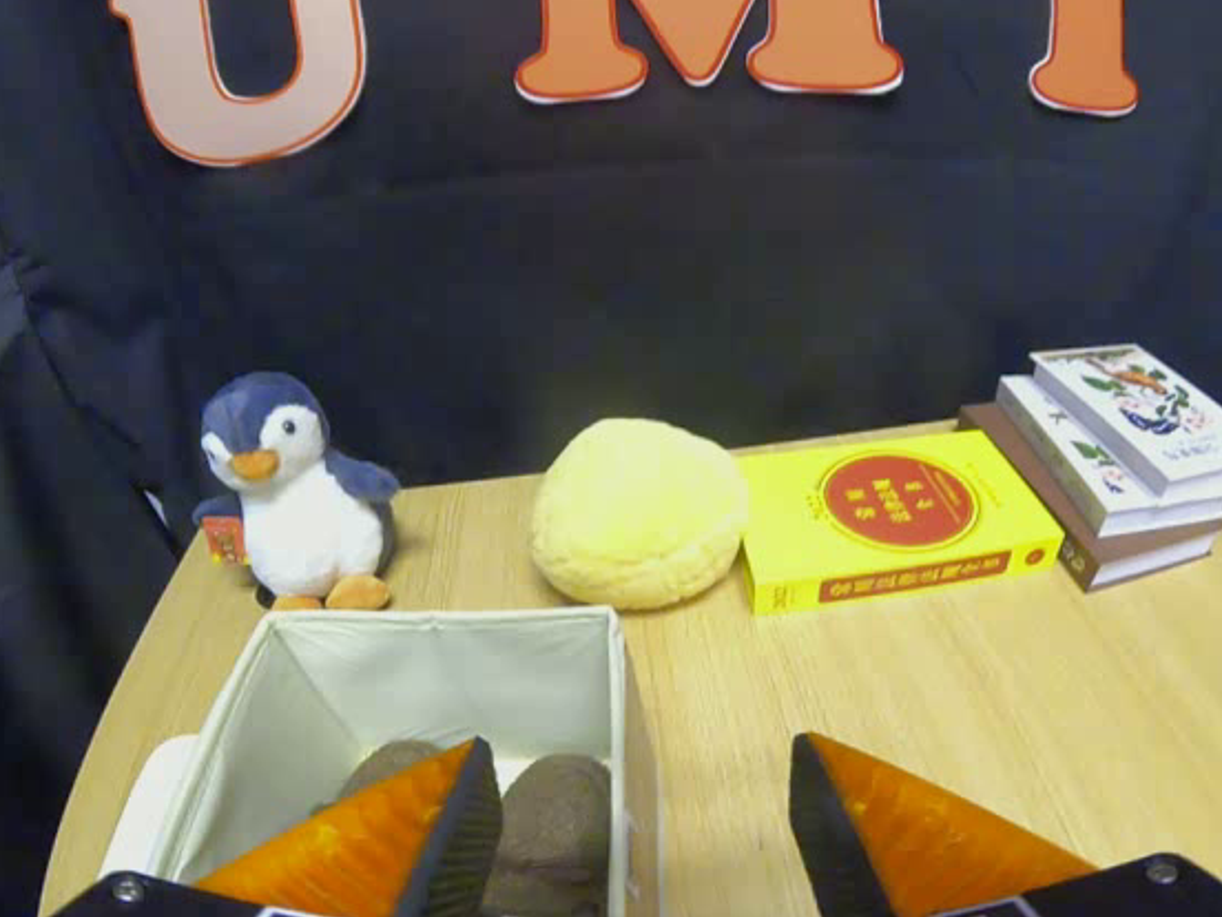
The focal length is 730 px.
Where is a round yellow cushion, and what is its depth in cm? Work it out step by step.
Position in the image: (638, 512)
Endpoints: (535, 496), (742, 535)
Span in the image = sqrt((742 - 535)^2 + (535 - 496)^2) = 211 px
Actual span: about 15.1 cm
Distance = focal length * actual span / span in the image = 730 * 15.1 / 211 = 52.2 cm
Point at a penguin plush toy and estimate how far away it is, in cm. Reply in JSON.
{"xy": [293, 497], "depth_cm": 51.8}
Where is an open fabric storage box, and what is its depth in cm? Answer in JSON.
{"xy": [581, 670], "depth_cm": 34.9}
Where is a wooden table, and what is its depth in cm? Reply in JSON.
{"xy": [1090, 736], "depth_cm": 38.5}
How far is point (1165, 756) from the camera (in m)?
0.35
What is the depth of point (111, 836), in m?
0.34
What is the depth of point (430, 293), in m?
0.69
